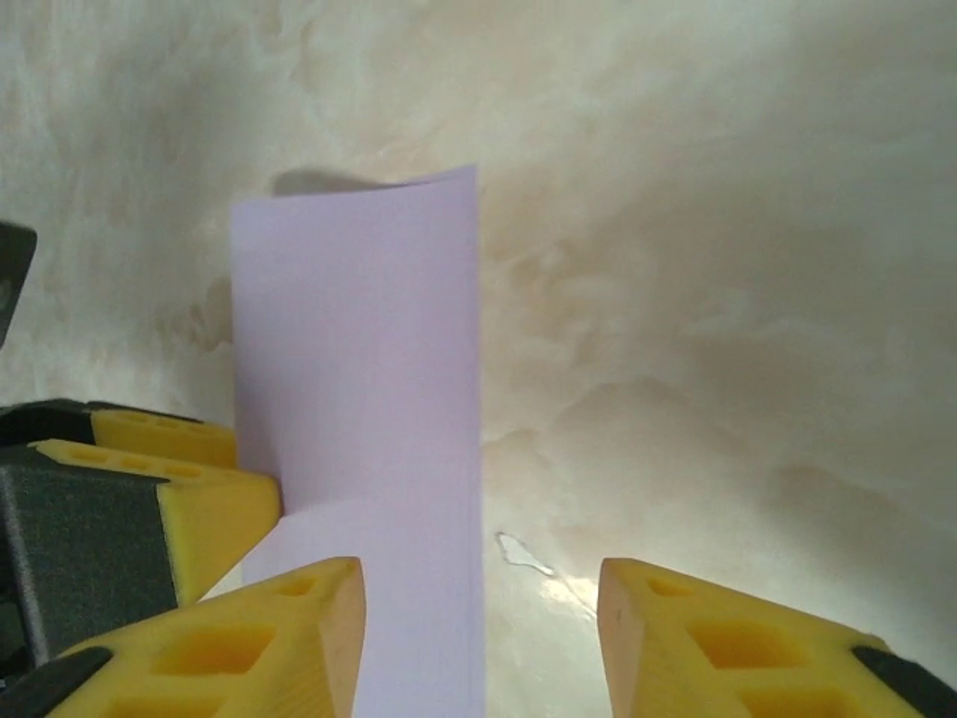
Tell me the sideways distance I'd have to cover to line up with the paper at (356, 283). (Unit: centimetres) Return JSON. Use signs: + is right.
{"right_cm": -3.7}
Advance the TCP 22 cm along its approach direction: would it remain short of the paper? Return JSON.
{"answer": false}
